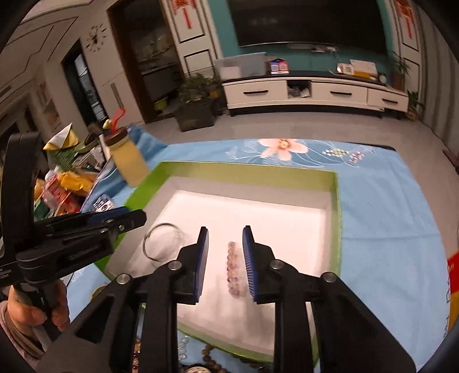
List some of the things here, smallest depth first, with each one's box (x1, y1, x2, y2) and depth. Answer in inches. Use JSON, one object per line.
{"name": "pink beaded bracelet", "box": [227, 241, 240, 297], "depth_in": 7.8}
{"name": "white TV cabinet", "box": [223, 72, 408, 116], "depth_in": 49.6}
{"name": "clear plastic storage box", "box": [214, 52, 267, 81], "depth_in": 52.3}
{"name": "potted plant", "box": [174, 73, 217, 132], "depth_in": 62.7}

